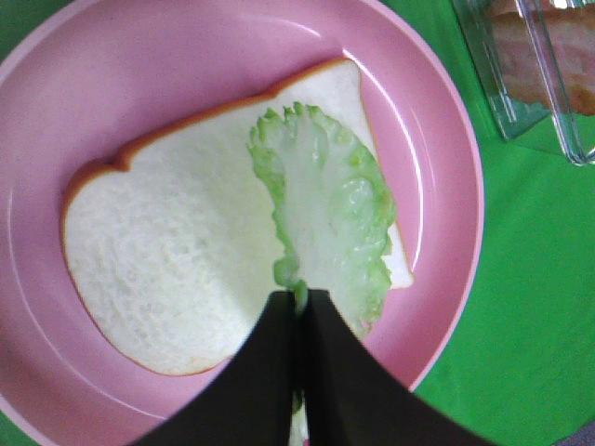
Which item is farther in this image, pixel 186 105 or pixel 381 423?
pixel 186 105

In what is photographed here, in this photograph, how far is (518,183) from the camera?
0.257 meters

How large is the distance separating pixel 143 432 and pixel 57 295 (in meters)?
0.066

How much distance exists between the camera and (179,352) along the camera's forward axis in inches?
7.20

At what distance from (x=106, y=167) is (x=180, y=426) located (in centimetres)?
12.3

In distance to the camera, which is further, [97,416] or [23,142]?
[97,416]

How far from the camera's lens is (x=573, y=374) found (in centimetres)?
30.3

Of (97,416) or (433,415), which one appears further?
(97,416)

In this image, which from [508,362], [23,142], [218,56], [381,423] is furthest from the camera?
[508,362]

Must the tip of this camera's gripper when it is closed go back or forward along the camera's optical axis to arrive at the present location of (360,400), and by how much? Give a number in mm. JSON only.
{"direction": "back", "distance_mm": 51}

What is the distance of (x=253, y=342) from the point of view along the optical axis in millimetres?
90

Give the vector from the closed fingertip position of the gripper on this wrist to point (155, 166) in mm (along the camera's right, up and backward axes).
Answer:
(-51, 45, -46)

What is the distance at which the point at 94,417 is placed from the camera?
0.181m

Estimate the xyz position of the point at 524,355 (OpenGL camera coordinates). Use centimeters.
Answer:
(14.0, -9.4, -28.4)

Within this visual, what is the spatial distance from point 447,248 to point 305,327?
0.461 ft

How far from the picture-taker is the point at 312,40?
187 mm

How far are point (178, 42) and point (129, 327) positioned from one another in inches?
4.30

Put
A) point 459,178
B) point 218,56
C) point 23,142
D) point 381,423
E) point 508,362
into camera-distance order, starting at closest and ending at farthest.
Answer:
point 381,423
point 23,142
point 218,56
point 459,178
point 508,362

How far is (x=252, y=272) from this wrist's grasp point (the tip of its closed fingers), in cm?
6.4

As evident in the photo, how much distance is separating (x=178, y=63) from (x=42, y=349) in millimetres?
120

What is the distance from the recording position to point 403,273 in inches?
8.45

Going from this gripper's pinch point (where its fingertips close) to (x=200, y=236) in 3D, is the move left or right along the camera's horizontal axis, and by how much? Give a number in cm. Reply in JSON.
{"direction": "left", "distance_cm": 3.6}

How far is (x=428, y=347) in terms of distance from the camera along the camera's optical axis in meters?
0.221

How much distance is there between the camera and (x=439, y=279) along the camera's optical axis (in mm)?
225

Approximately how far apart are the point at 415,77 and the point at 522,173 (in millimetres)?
105

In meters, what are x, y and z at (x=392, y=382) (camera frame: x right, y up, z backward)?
(0.016, -0.030, -0.076)

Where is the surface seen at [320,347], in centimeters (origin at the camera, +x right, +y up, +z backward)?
(0.5, -2.8, -8.8)
